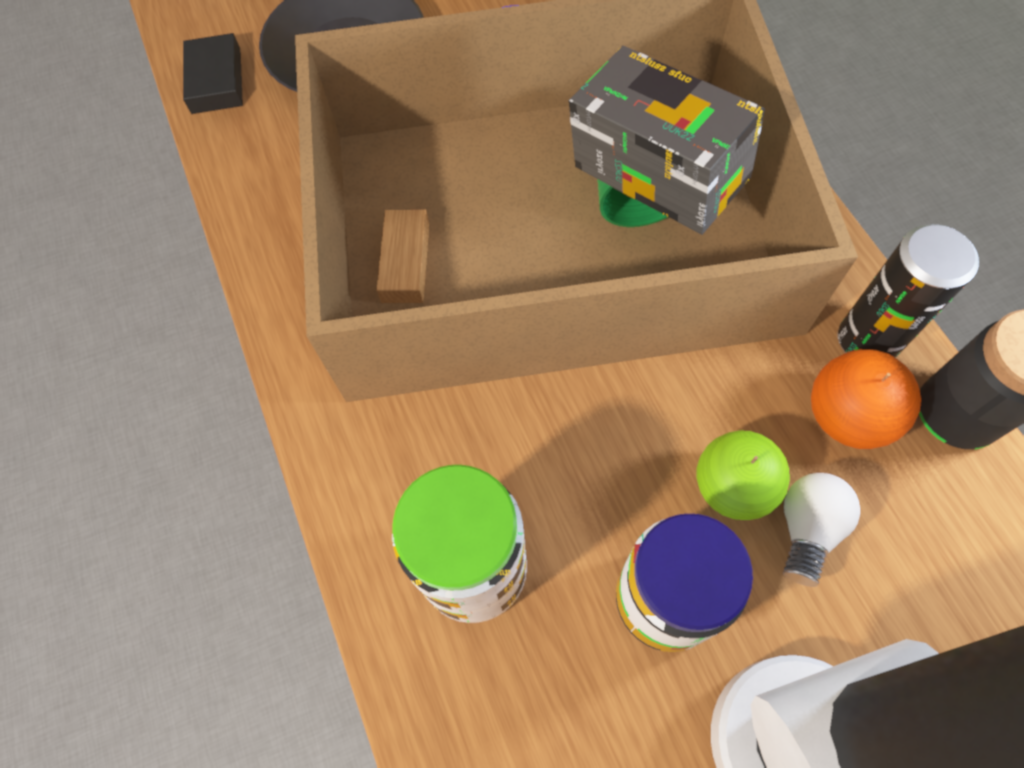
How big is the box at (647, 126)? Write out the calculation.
Real size ≈ 14.9 cm
Edges: (579, 89), (748, 180)
Size in pixels = √((748 − 579)² + (180 − 89)²) = 192 px
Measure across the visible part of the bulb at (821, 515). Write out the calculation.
Real size ≈ 7.5 cm
Edges: (820, 578), (822, 473)
Size in pixels = √((822 − 820)² + (578 − 473)²) = 105 px
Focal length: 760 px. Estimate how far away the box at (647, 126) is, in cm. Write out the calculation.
Distance from the camera = focal length × real size ÷ size in pixels = 760 × 14.9 ÷ 192 = 59.0 cm
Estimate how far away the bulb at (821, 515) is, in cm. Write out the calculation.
Distance from the camera = focal length × real size ÷ size in pixels = 760 × 7.5 ÷ 105 = 54.3 cm
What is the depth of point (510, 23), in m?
0.67
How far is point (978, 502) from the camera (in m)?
0.59
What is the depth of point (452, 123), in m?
0.77
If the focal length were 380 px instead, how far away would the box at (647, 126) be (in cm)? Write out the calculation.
Distance from the camera = focal length × real size ÷ size in pixels = 380 × 14.9 ÷ 192 = 29.5 cm
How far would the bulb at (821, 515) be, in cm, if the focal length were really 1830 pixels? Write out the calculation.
Distance from the camera = focal length × real size ÷ size in pixels = 1830 × 7.5 ÷ 105 = 130.7 cm
